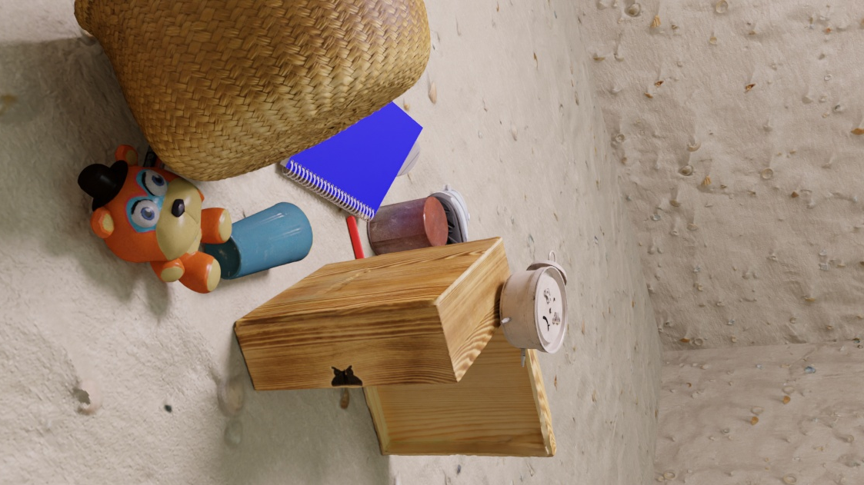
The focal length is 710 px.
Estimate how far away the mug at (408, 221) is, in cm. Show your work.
Opposite edges: (367, 231), (447, 219)
Physical size ≈ 13.3 cm
Size in the image = sqrt((447 - 367)^2 + (231 - 219)^2) = 81 px
Distance from the camera = focal length * physical size / size in the image = 710 * 13.3 / 81 = 116.6 cm
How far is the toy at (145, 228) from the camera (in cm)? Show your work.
Opposite edges: (77, 180), (220, 266)
Physical size ≈ 16.7 cm
Size in the image = sqrt((220 - 77)^2 + (266 - 180)^2) = 167 px
Distance from the camera = focal length * physical size / size in the image = 710 * 16.7 / 167 = 71.0 cm
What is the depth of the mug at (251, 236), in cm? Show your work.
Opposite edges: (218, 263), (309, 222)
Physical size ≈ 11.9 cm
Size in the image = sqrt((309 - 218)^2 + (263 - 222)^2) = 100 px
Distance from the camera = focal length * physical size / size in the image = 710 * 11.9 / 100 = 84.5 cm
